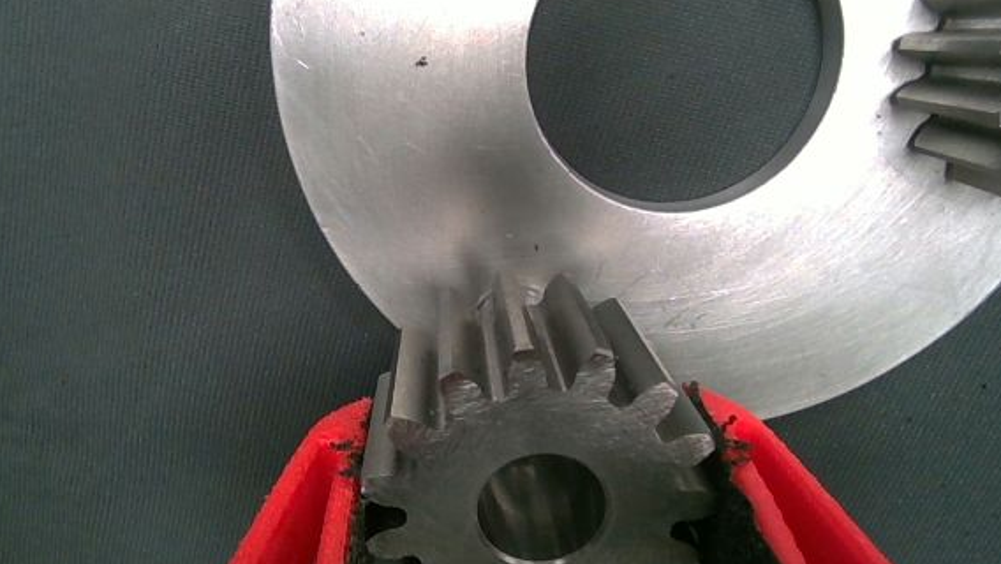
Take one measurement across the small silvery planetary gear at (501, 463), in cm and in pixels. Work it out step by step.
Physical span ≈ 3.8 cm
Endpoints: (365, 463), (698, 463)
Span in pixels = 698 - 365 = 333 px
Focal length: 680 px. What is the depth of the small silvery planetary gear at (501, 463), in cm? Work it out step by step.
Distance = focal length * physical span / span in pixels = 680 * 3.8 / 333 = 7.8 cm
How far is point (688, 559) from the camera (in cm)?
8.1
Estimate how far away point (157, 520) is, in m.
0.153
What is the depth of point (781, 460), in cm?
7.4
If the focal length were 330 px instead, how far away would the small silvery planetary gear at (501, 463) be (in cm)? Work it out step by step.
Distance = focal length * physical span / span in pixels = 330 * 3.8 / 333 = 3.8 cm
